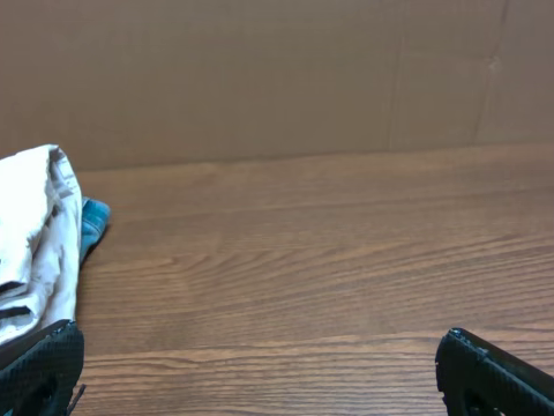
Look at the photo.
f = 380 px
The brown cardboard wall at (262, 69) — depth, in cm?
Answer:
It's 55.3 cm away.
How far off is the surface at (236, 224) from whoever took this picture, in cm?
Answer:
That's 45.2 cm.
Between the surface at (551, 43) and the surface at (105, 255), which is further from where the shot was taken?
Answer:
the surface at (551, 43)
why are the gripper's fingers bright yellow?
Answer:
they aren't yellow, the gripper's fingers are black.
how far away is the surface at (261, 158) from the camera in this shot
Answer in cm.
Answer:
That's 62.3 cm.
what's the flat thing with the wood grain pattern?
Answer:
a table top or similar surface
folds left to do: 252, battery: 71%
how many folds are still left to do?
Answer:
there are 252 folds left to do.
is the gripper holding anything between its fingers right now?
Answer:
no, nothing
